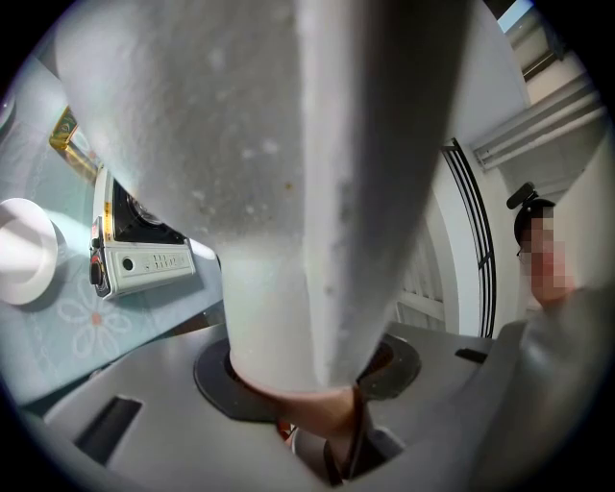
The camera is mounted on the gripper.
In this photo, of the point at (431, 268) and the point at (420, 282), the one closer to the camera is the point at (431, 268).
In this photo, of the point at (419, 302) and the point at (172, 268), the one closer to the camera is the point at (172, 268).
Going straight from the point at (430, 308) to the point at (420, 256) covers 3 ft.
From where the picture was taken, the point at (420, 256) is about 5 ft away.
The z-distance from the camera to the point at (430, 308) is 5 ft.
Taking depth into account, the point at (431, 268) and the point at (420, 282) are 1 ft apart.
